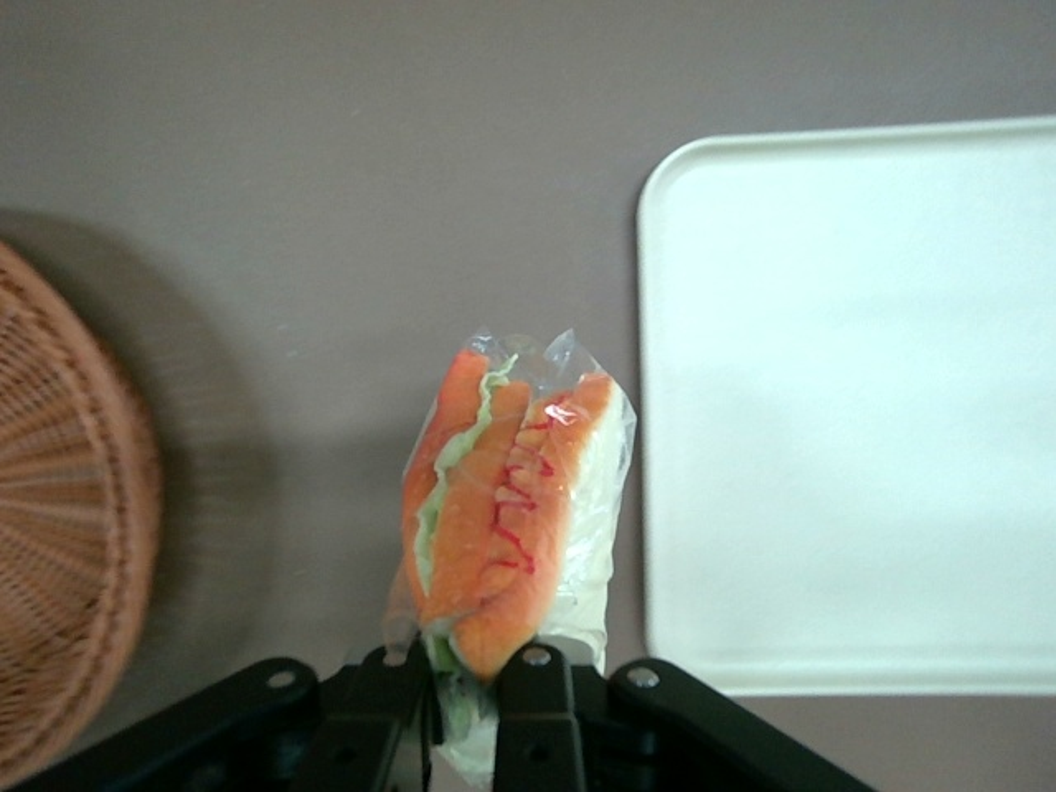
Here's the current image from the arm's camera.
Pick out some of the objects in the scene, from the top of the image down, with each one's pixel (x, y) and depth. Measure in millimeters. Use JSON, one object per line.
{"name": "white tray", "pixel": [848, 339], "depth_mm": 300}
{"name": "brown wicker basket", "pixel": [80, 472], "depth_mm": 318}

